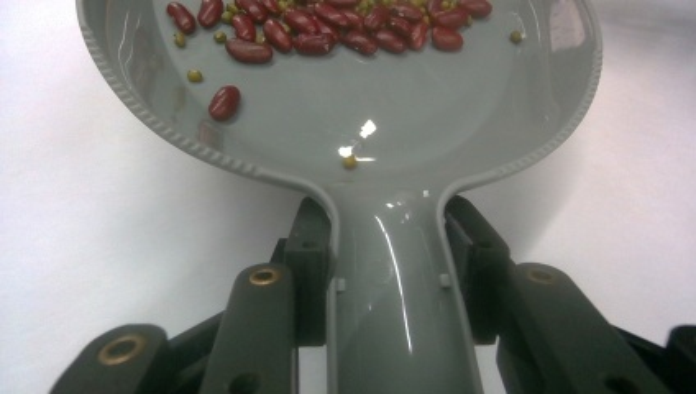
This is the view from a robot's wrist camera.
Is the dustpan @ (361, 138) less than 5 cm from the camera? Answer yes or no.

no

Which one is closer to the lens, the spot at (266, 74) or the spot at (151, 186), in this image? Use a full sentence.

Looking at the spot at (266, 74) and the spot at (151, 186), what sits nearer the lens is the spot at (266, 74).

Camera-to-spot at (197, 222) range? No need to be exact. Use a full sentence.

The camera sees the spot at (197, 222) at a depth of 15 cm.

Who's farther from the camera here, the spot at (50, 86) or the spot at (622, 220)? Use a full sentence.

Of the spot at (50, 86) and the spot at (622, 220), the more distant from the viewpoint is the spot at (50, 86).

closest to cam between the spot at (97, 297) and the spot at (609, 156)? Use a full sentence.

Of the spot at (97, 297) and the spot at (609, 156), the lower depth value goes to the spot at (97, 297).

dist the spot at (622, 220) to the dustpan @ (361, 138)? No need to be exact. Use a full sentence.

In the real scene, the spot at (622, 220) and the dustpan @ (361, 138) are separated by 13 cm, point to point.

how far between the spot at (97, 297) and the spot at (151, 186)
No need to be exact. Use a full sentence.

In the real scene, the spot at (97, 297) and the spot at (151, 186) are separated by 5 cm, point to point.

